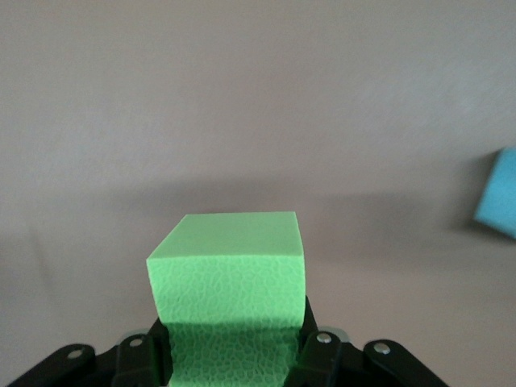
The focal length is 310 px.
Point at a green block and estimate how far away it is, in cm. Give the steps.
Pixel: (226, 272)
Endpoints: (156, 302), (304, 298)
Apparent span = √((304 - 156)² + (302 - 298)²) = 148 px
Physical span ≈ 5.8 cm
Depth = focal length × physical span / apparent span = 310 × 5.8 / 148 = 12.1 cm
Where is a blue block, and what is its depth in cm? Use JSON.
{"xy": [497, 207], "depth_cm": 23.8}
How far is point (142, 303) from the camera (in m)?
0.34
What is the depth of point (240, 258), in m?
0.12
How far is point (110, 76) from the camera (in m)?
0.30
